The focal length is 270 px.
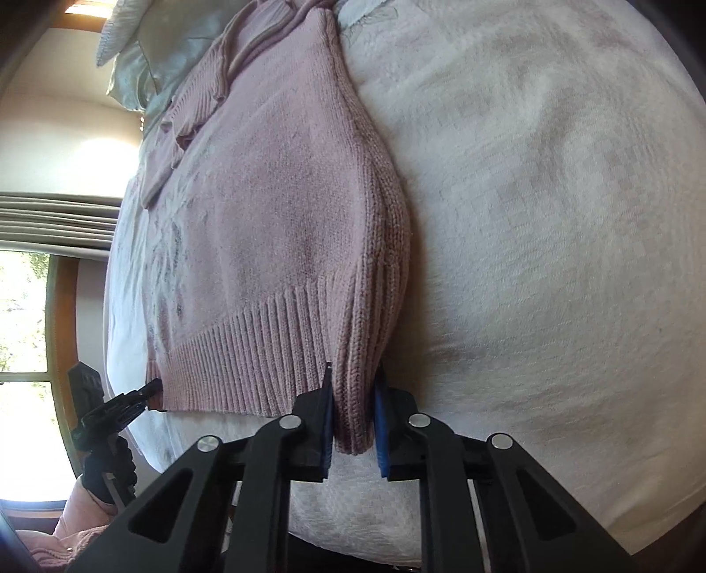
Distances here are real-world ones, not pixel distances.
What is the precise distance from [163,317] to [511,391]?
35.4 centimetres

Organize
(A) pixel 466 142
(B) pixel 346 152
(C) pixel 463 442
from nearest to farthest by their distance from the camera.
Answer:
(C) pixel 463 442 → (A) pixel 466 142 → (B) pixel 346 152

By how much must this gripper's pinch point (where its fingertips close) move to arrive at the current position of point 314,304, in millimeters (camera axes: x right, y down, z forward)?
(-20, -35, 8)

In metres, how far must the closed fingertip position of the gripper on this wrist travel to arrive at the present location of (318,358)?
0.021

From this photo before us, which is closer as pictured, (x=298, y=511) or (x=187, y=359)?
(x=298, y=511)

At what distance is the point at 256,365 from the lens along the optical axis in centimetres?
16.6

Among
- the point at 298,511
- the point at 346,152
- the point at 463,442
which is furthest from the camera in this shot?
the point at 298,511

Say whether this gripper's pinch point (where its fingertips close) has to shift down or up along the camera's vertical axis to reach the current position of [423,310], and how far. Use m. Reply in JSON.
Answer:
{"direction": "up", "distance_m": 0.033}

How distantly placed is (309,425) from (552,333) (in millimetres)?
90

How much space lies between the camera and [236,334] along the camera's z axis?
0.180m

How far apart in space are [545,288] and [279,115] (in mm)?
198

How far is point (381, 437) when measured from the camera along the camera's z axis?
0.074m

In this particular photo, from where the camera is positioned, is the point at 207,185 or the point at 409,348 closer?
the point at 409,348

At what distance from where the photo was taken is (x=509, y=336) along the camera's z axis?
0.290ft

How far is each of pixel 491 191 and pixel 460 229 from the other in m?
0.022

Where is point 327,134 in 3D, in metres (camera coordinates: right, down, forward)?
(-0.014, -0.091, 0.129)

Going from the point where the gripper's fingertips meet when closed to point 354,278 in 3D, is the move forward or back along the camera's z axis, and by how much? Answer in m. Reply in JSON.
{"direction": "back", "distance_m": 0.022}

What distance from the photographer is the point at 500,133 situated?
8.8 cm

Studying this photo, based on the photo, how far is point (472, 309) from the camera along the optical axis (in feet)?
0.319

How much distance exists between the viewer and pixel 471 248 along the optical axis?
98 millimetres

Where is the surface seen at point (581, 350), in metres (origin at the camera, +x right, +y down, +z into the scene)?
(0.083, 0.018, 0.071)

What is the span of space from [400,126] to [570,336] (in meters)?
0.122

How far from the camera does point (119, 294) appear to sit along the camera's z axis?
47.5 cm

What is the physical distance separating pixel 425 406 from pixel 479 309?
4.6cm

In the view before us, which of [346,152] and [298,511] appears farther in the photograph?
[298,511]

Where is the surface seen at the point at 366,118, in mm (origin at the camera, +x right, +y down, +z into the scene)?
(8, -98, 123)

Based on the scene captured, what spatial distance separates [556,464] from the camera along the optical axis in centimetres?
7.2
